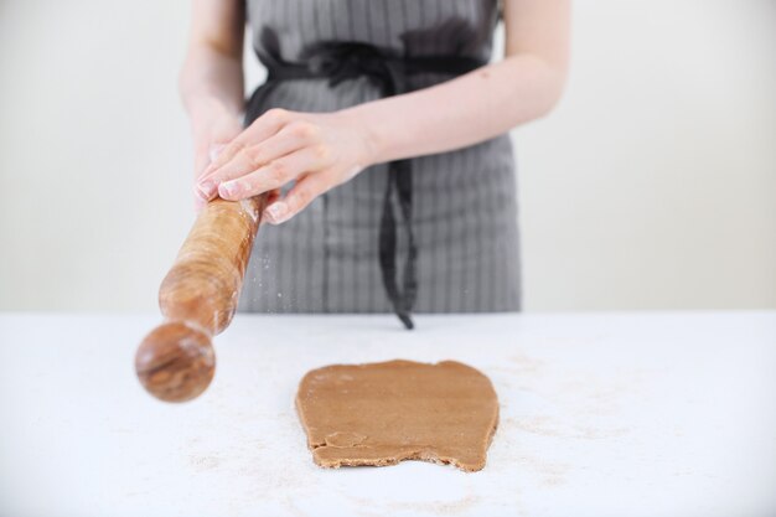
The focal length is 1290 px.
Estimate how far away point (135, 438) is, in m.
1.072
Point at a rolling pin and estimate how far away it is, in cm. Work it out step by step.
Position in the image: (200, 299)
Opposite edges: (160, 398), (237, 202)
Size in pixels = √((237 − 160)² + (398 − 202)²) = 211 px
Physical size ≈ 15.3 cm
Depth = focal length × physical size / size in pixels = 1290 × 15.3 / 211 = 93.5 cm
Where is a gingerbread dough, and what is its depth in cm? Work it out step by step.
Position in the image: (398, 413)
Opposite edges: (299, 413), (497, 415)
Size in pixels = √((497 − 299)² + (415 − 413)²) = 198 px
Physical size ≈ 16.9 cm
Depth = focal length × physical size / size in pixels = 1290 × 16.9 / 198 = 110.1 cm
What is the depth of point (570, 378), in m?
1.218
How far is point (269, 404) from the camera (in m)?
1.146
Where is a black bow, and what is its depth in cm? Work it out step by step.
Position in the image: (399, 170)
Opposite edges: (345, 44), (412, 326)
Size in pixels = √((412 − 345)² + (326 − 44)²) = 290 px
Physical size ≈ 32.9 cm
Depth = focal length × physical size / size in pixels = 1290 × 32.9 / 290 = 146.3 cm
